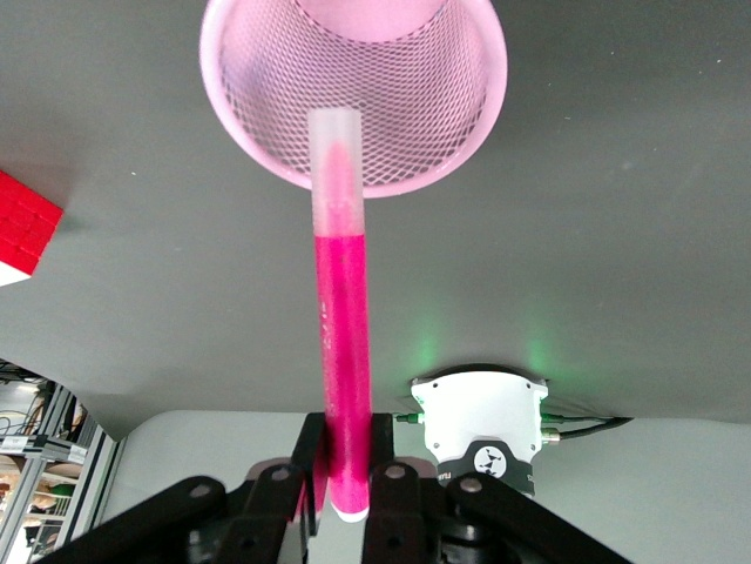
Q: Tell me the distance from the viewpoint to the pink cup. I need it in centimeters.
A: The estimated depth of the pink cup from the camera is 17.2cm.
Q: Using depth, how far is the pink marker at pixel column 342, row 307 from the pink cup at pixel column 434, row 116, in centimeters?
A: Taking depth into account, the pink marker and the pink cup are 8.7cm apart.
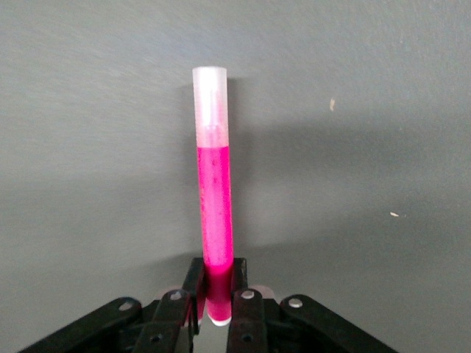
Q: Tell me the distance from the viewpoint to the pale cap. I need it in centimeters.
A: The estimated depth of the pale cap from the camera is 12.3cm.
